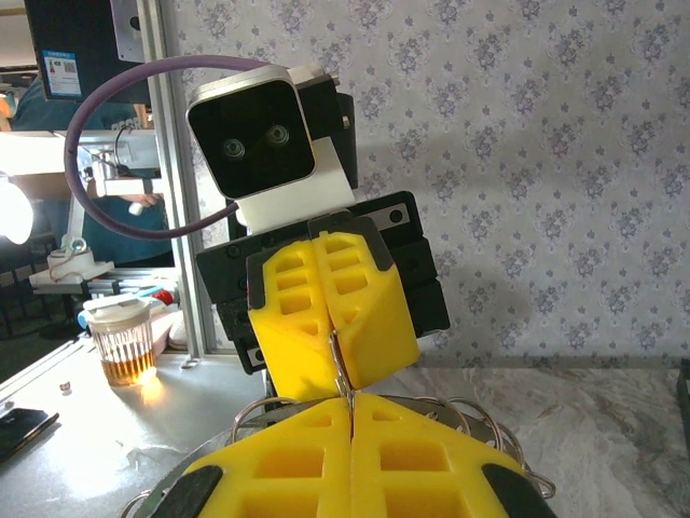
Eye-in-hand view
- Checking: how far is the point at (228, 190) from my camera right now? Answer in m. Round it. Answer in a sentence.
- The camera sees the point at (228, 190) at a depth of 0.18 meters.
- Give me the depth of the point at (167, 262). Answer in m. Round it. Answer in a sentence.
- The distance from the camera to the point at (167, 262) is 1.28 meters.
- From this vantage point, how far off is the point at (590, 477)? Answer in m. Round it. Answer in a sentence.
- Along the camera's viewing axis, the point at (590, 477) is 0.45 meters out.
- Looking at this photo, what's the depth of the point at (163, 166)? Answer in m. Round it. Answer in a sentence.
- The point at (163, 166) appears at a camera distance of 0.68 meters.
